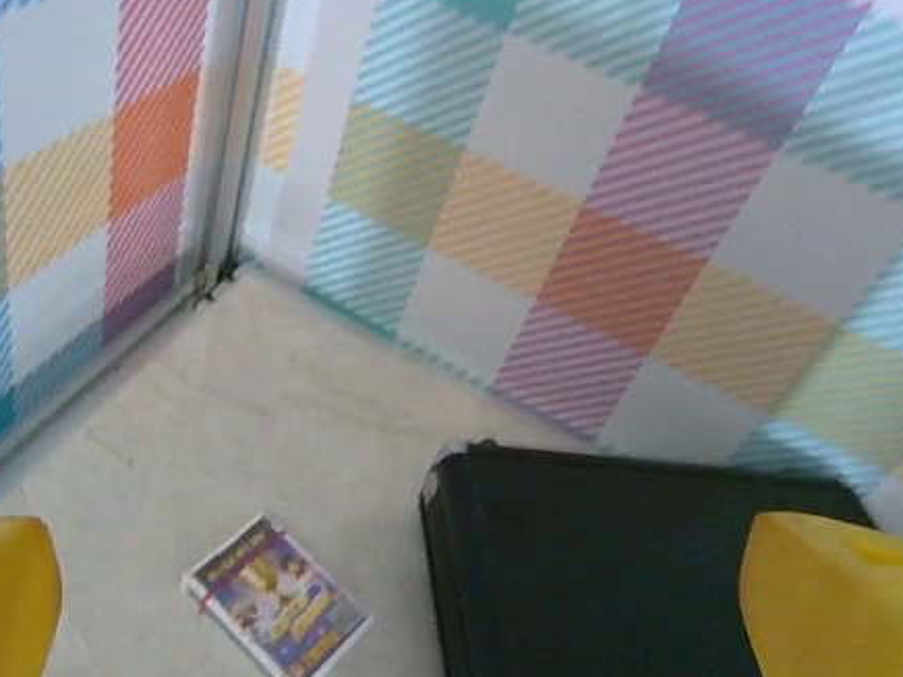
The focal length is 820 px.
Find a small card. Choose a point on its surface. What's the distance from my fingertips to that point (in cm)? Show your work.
Where the fingertips would meet: pixel (399, 560), depth ≈ 9.3 cm
Small card: pixel (276, 607), depth ≈ 43.0 cm
Forward = object depth - fingertip depth = 43.0 - 9.3 = 33.7 cm
Right of the fingertips ≈ -6.2 cm
Down from the fingertips ≈ 15.3 cm
Straight-line distance = √(forward² + right² + down²) = √(33.7² + (-6.2)² + 15.3²) = 37.5 cm
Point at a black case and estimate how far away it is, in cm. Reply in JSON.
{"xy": [612, 603], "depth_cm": 42.6}
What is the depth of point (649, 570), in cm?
44.8
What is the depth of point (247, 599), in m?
0.430
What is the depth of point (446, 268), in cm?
60.9
